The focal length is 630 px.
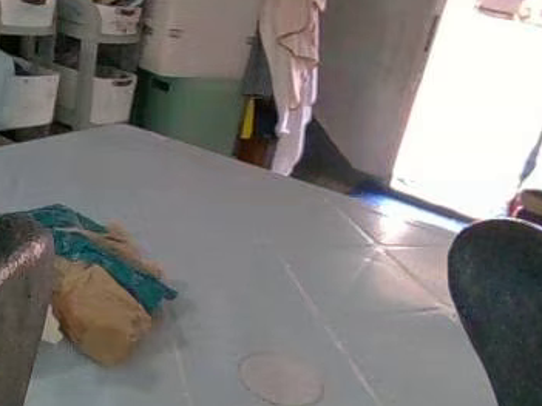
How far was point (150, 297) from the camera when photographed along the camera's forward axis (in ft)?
1.18

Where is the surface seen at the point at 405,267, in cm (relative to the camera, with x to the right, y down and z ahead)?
(11.6, 5.6, 56.8)

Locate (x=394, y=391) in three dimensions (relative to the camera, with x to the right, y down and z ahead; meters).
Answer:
(0.072, 0.111, 0.383)

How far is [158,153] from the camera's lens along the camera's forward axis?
0.75 metres

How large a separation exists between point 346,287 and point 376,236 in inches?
5.44

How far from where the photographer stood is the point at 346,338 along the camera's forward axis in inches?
16.81

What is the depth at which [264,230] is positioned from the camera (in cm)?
57.0

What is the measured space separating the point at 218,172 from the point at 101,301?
42.0cm

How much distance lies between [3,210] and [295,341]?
0.24 m

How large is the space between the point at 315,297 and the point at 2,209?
25.0 centimetres

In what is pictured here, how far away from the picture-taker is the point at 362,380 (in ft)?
1.27

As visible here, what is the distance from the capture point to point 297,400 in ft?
1.15

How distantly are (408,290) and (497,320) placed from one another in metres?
0.44

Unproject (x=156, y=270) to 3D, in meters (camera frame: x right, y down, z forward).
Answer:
(-0.072, 0.042, 0.390)

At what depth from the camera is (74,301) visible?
318 millimetres

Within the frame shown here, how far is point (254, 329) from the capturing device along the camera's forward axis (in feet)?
1.34

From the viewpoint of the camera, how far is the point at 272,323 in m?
0.42
